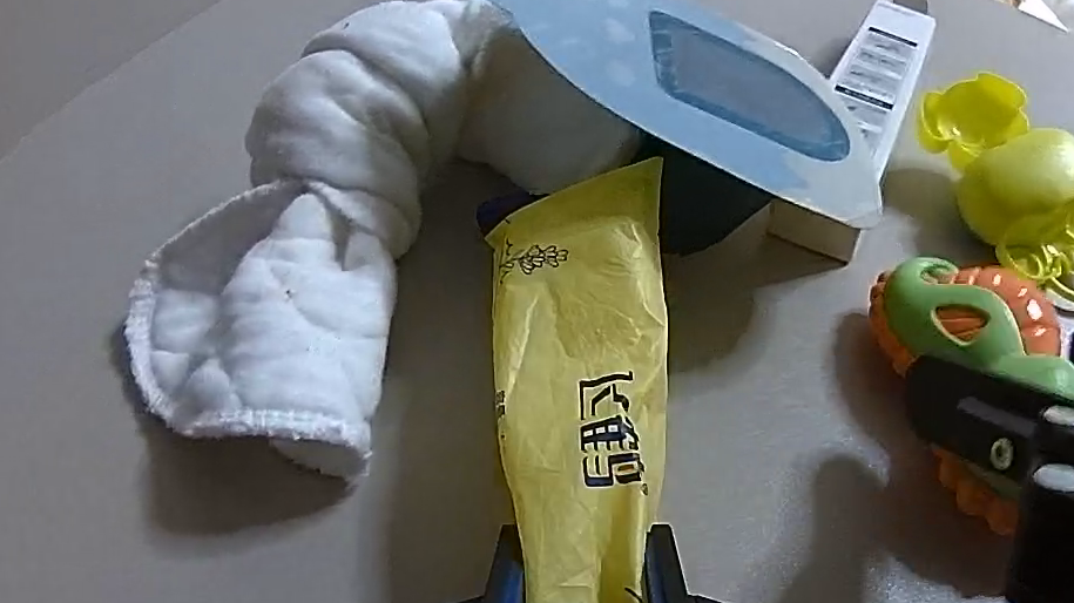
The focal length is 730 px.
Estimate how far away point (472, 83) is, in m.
0.18
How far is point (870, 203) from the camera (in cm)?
15.7
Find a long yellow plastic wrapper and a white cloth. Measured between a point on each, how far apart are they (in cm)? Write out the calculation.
Long yellow plastic wrapper: at (582, 333), depth ≈ 13.0 cm
White cloth: at (256, 327), depth ≈ 13.5 cm
Offset across the image ≈ 6.6 cm
Depth offset = 13.5 - 13.0 = 0.5 cm
Distance = √(offset across the image² + depth offset²) = √(6.6² + 0.5²) = 6.6 cm
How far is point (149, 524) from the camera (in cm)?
13.8
